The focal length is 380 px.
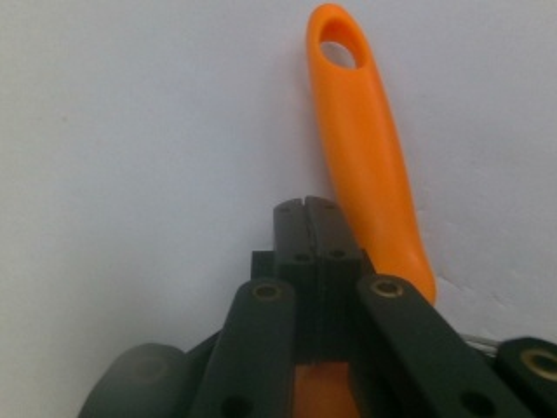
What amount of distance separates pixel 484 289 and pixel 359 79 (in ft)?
0.24

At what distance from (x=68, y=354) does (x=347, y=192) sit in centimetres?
8.2

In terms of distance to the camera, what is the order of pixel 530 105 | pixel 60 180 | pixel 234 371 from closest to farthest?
pixel 234 371
pixel 60 180
pixel 530 105

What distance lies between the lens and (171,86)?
13.7cm

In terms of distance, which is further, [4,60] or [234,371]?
[4,60]

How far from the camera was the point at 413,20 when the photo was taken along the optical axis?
16.3 centimetres

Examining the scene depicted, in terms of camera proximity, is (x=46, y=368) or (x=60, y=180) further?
(x=60, y=180)

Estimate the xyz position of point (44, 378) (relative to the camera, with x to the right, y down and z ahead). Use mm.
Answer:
(-59, 43, 93)

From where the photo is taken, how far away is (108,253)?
0.355 ft

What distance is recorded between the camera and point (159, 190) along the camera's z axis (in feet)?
0.39

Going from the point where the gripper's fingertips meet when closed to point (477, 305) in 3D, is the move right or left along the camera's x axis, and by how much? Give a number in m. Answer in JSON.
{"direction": "right", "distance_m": 0.052}

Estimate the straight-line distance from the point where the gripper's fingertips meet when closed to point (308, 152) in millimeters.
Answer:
31

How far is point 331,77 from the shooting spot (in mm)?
103

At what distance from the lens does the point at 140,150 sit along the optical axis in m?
0.12

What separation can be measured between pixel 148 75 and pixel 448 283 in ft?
0.41

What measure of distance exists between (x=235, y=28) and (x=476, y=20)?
0.10 metres

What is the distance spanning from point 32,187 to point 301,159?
0.281 ft

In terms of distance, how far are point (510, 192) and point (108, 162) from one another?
135 millimetres

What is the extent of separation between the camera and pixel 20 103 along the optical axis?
128mm

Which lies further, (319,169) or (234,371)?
(319,169)

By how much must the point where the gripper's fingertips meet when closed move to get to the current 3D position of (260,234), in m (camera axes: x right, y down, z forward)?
(-0.012, 0.001, 0.002)

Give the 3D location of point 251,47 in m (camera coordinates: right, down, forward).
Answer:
(-0.011, -0.063, 0.148)

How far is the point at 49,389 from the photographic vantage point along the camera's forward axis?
3.63 inches

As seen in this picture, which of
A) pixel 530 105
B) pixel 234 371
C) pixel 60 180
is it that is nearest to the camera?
pixel 234 371

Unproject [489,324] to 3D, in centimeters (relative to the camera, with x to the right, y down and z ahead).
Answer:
(6.1, 3.3, 11.0)

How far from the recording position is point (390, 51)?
154 mm

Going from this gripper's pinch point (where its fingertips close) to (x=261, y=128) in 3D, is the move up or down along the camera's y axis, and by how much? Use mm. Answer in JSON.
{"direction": "up", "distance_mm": 35}
